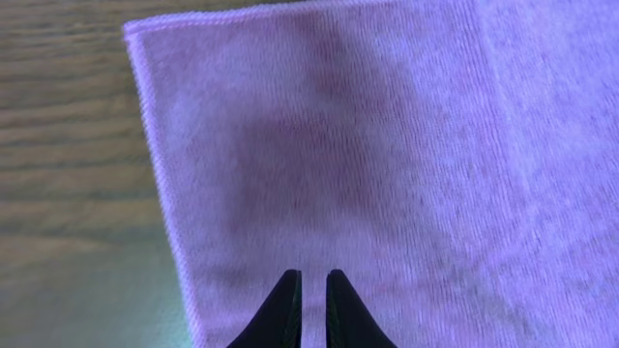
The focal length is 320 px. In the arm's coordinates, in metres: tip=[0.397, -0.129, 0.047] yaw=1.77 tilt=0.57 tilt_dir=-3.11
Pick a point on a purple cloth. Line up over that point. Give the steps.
Purple cloth: pixel (383, 133)
Where the gripper would land: (297, 257)
Gap right in the picture ≈ 0.043 m
Gap up in the picture ≈ 0.061 m
Picture right, in the arm's axes = (cos(yaw), sin(yaw)) = (cos(1.77), sin(1.77)) = (-0.198, 0.980)
Picture up, in the arm's axes = (-sin(yaw), cos(yaw)) = (-0.980, -0.198)
Move = gap right * picture right + gap up * picture up = 0.043 * (-0.198, 0.980) + 0.061 * (-0.980, -0.198) = (-0.068, 0.030) m
New position = tip + move = (0.397, -0.129) + (-0.068, 0.030) = (0.329, -0.099) m
Distance to move = sqrt((-0.068)^2 + 0.030^2) = 0.074 m
Lined up before moving (within 0.02 m)? 0.074 >= 0.02, so no
